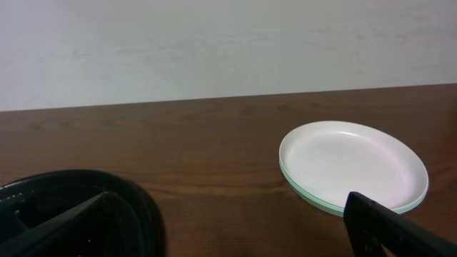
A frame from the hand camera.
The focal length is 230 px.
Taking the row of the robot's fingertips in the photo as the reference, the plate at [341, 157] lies above it.
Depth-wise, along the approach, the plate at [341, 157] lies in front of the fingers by 23.9 cm.
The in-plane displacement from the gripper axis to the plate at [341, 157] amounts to 17.9 cm right and 12.1 cm down.
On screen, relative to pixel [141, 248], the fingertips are higher.
